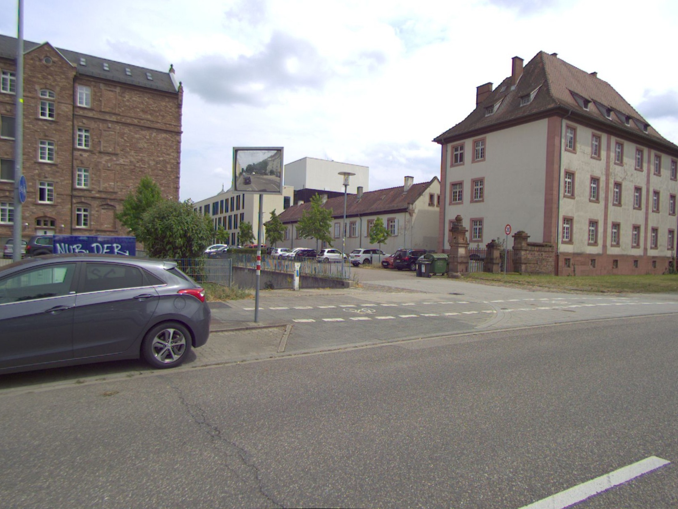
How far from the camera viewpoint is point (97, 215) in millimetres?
41280

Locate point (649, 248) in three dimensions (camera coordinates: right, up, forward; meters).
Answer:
(29.44, 0.52, 41.06)

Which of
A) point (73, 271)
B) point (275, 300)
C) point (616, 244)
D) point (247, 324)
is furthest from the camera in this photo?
point (616, 244)

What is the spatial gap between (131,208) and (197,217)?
2682 cm

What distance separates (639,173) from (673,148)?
6.54 meters

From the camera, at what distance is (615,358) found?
21.3ft

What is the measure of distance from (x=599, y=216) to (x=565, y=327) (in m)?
31.4

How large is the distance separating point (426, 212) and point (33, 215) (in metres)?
38.4

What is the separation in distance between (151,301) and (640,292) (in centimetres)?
2042

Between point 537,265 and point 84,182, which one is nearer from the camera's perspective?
point 537,265

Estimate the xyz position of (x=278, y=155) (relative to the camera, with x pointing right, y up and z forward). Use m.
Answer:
(-1.21, 1.88, 8.25)

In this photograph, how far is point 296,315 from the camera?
9.19 metres

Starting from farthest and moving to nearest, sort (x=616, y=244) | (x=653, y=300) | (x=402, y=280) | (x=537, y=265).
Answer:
(x=616, y=244) > (x=537, y=265) > (x=402, y=280) > (x=653, y=300)

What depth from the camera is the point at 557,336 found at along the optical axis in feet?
26.7

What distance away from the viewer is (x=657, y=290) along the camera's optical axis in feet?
64.1

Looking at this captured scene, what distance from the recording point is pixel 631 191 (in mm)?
38980

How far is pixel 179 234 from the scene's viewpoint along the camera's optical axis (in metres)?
12.7

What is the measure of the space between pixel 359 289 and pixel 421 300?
9.23ft

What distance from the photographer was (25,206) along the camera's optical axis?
37498 millimetres

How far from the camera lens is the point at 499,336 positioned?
8.10m

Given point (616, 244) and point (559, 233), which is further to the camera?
point (616, 244)

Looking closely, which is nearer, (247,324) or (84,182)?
(247,324)

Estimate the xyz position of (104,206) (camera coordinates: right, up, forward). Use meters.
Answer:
(-24.05, 4.71, 41.68)
